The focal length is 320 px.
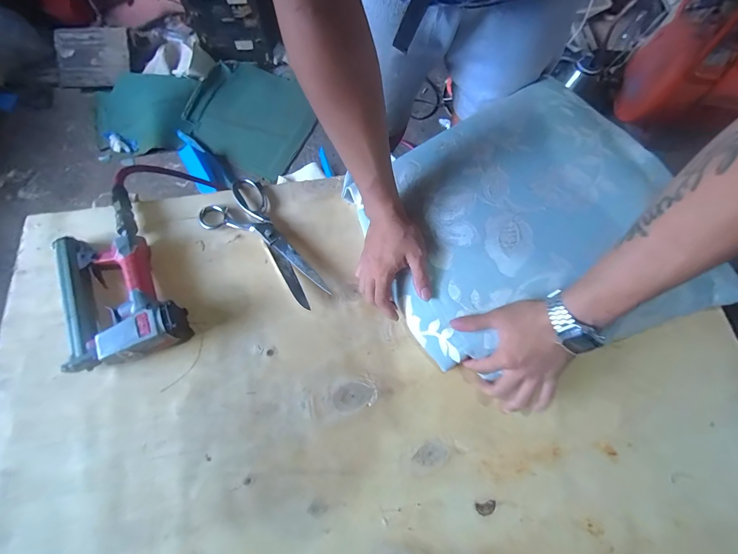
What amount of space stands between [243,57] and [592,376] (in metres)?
1.537

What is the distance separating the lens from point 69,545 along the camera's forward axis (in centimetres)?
35.3

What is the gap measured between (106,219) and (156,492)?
1.345ft

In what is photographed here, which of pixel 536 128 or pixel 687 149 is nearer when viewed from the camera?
pixel 536 128

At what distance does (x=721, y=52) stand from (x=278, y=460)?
1580mm

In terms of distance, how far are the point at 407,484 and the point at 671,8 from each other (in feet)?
5.681

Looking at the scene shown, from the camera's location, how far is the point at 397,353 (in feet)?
1.450

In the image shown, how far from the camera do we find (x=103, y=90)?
124.3 centimetres

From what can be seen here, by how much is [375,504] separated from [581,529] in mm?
243

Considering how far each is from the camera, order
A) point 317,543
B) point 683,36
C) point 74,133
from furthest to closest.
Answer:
1. point 74,133
2. point 683,36
3. point 317,543

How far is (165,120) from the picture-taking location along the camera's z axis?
1.217m

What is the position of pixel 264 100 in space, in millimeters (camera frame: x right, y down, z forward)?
(-422, -712, 1301)

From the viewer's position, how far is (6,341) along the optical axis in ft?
1.382

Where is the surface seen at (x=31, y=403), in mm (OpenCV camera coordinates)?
(-421, 158, 401)

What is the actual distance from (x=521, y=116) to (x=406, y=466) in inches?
20.45

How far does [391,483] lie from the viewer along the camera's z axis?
387 millimetres

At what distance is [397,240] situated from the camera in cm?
39.1

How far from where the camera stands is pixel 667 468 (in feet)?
1.311

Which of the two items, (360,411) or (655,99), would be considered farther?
(655,99)

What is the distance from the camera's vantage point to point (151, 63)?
4.142 ft

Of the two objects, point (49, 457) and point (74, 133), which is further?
point (74, 133)

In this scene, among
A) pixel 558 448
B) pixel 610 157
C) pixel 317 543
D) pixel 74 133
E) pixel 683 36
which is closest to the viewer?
pixel 317 543

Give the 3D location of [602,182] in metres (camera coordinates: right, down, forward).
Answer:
(0.311, -0.127, 0.430)
